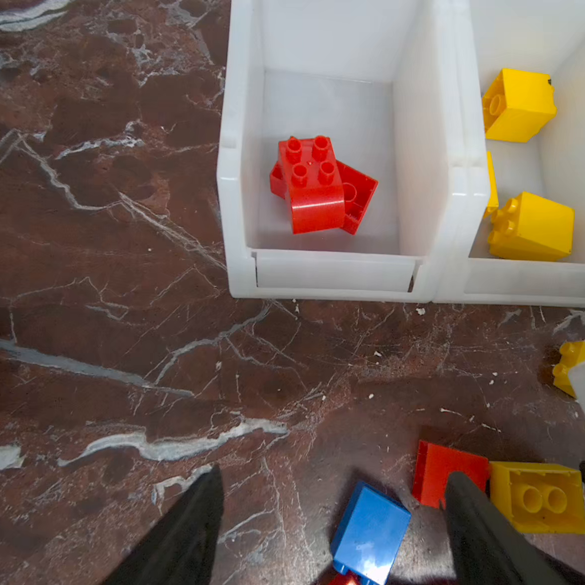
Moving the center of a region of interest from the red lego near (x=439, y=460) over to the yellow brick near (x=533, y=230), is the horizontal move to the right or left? right
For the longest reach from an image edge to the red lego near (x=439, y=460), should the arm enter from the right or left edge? left
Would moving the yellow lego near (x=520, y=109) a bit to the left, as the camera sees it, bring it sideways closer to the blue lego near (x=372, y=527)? yes
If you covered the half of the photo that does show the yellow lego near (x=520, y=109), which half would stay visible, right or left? left
